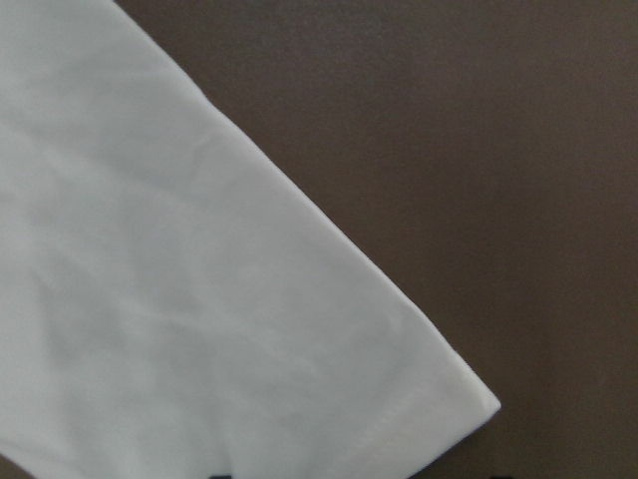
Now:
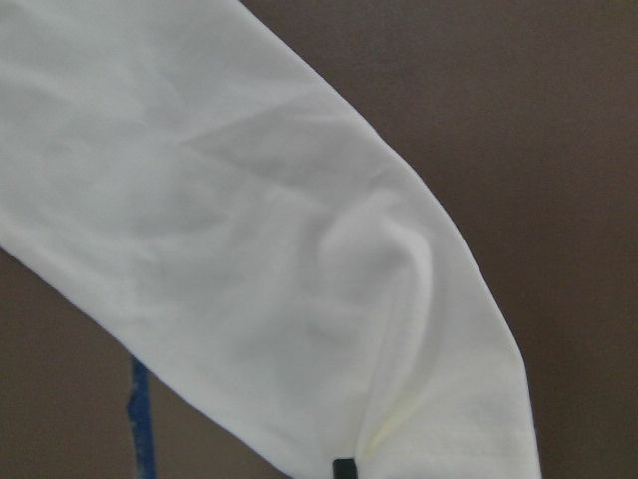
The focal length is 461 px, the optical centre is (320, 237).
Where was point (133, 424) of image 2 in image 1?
out of view
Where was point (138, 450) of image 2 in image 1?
out of view
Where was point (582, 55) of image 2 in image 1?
out of view
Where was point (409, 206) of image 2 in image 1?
[242, 180]
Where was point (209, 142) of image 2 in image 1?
out of view
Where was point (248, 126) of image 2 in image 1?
[43, 86]
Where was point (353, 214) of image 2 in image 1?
[175, 191]
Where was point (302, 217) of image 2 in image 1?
[114, 197]
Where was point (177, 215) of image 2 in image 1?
out of view
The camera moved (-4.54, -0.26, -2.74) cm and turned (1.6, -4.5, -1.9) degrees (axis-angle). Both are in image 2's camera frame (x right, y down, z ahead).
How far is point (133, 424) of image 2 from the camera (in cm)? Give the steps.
Same point in image 1: out of view, so can't triangulate
Depth by eye ≈ 18.0 cm
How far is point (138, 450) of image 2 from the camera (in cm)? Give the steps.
Same point in image 1: out of view, so can't triangulate
Depth by eye ≈ 18.0 cm
